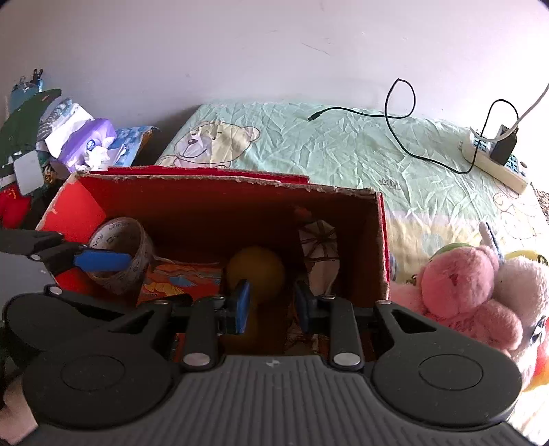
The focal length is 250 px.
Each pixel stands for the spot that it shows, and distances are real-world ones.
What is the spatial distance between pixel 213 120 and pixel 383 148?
337mm

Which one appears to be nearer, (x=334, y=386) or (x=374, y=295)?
(x=334, y=386)

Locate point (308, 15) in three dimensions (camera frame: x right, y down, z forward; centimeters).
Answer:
(6.6, -39.2, 36.3)

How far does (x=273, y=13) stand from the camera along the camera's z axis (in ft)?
1.212

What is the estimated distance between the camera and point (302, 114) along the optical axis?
0.485 metres

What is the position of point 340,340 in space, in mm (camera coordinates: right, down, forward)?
(19, 33, 64)

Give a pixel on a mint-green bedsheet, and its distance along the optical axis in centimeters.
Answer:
(343, 144), 42.1 centimeters

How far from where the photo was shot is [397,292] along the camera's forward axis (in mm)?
186

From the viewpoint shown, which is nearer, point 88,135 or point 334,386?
point 334,386

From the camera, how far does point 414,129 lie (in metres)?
0.447

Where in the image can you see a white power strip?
[494,165]

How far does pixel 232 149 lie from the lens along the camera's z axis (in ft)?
1.387

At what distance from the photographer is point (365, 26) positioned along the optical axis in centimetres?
35.8

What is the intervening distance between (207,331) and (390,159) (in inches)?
16.26

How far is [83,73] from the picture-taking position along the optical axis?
0.481 meters

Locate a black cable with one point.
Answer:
(398, 113)

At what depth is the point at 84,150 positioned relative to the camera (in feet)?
1.389

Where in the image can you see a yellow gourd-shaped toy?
(256, 271)

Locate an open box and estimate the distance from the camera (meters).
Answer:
(220,202), 0.207 meters

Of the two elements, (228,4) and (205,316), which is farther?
(228,4)

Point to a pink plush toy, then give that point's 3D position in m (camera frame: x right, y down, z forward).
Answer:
(460, 292), at (0.130, 0.048, 0.139)

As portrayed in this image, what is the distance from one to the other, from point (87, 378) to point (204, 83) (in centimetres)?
60.5

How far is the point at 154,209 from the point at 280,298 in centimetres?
15.2
